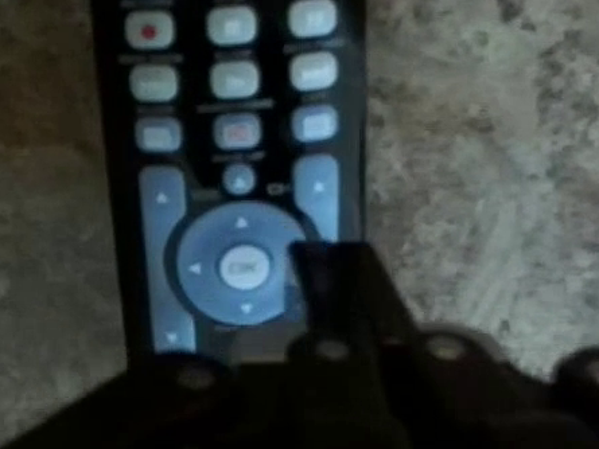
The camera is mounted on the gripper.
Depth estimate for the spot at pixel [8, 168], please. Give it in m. 0.201 m
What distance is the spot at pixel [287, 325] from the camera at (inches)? 6.8 in
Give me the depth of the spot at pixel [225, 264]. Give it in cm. 16.8 cm
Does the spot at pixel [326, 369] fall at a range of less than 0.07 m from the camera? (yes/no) no
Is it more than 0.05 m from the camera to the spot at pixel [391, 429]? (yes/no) yes
